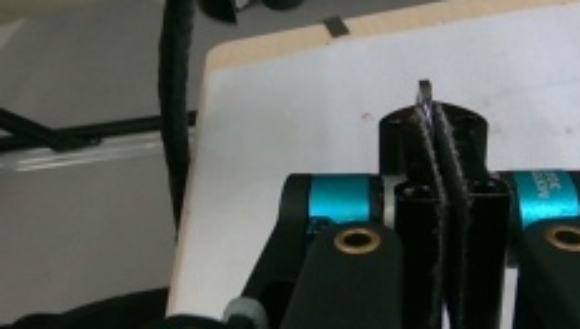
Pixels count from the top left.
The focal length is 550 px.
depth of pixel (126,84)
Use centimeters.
Roughly 196.0 cm

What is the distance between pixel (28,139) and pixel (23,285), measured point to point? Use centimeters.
Roughly 52.0 cm

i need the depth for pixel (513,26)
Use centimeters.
Roughly 51.2 cm

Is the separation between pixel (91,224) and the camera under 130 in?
Yes

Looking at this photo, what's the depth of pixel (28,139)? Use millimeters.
Roughly 1705 mm

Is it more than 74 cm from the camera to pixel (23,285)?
Yes

